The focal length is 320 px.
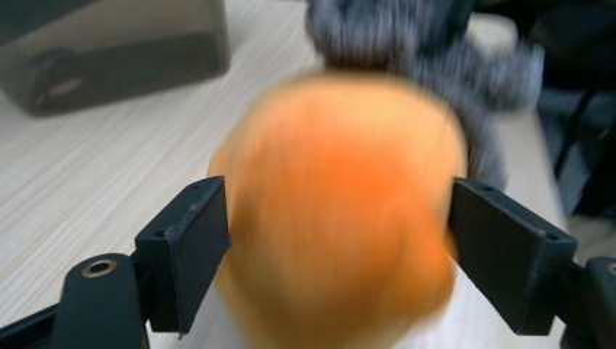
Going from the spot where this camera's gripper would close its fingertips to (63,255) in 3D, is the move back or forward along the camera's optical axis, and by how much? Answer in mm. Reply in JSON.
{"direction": "forward", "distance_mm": 81}

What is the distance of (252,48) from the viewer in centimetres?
36.8

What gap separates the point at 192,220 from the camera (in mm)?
73

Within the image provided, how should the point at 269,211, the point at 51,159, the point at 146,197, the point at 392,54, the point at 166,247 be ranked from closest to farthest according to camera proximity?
the point at 166,247
the point at 269,211
the point at 392,54
the point at 146,197
the point at 51,159

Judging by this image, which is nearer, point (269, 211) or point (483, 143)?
point (269, 211)

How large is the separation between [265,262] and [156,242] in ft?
0.106

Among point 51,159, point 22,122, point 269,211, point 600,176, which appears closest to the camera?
point 269,211

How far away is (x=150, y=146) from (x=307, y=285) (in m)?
0.226

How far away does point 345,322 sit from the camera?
83mm

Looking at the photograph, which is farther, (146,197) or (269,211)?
(146,197)

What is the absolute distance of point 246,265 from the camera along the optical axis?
9.2cm

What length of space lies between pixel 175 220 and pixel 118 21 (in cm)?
26.0

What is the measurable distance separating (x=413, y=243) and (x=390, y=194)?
0.014m

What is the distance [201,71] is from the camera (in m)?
0.315

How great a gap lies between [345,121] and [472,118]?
2.07 inches

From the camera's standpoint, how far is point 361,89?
113 millimetres

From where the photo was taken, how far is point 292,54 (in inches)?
14.04

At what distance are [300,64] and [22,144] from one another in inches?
10.30

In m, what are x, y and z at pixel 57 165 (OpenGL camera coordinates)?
(-0.197, 0.008, -0.246)

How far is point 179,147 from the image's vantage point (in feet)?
0.845

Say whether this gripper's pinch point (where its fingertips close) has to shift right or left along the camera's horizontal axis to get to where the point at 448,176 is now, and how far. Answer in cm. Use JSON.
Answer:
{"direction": "right", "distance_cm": 3.2}

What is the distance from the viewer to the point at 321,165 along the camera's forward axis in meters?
0.090

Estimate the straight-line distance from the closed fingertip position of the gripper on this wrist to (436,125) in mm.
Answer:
45

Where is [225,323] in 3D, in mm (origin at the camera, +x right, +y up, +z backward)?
(-44, -79, -167)

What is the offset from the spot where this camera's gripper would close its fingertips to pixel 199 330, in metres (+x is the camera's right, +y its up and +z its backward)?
(-0.067, -0.075, -0.052)

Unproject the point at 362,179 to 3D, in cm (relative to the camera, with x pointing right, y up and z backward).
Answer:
(1.5, -0.1, -8.5)

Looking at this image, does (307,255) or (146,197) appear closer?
(307,255)
